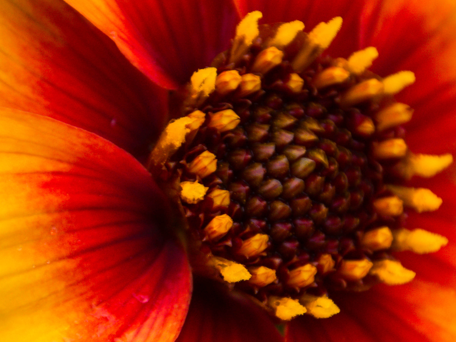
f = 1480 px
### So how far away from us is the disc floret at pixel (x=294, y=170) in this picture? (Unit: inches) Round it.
roughly 4in

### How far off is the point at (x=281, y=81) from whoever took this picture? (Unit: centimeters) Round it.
roughly 12cm

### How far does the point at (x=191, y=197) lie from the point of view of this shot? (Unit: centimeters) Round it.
roughly 11cm

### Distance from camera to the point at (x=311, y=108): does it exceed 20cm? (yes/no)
no

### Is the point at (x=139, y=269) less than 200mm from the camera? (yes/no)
yes

